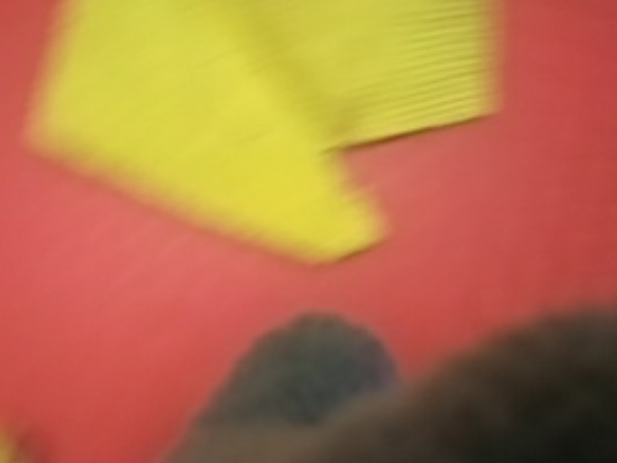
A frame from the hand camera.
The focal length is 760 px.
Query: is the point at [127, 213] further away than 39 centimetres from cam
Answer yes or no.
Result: no
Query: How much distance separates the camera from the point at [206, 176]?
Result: Looks like 16.5 centimetres.
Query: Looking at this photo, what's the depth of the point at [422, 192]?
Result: Close to 17.1 centimetres.
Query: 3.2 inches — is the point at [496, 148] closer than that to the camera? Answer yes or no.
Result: no
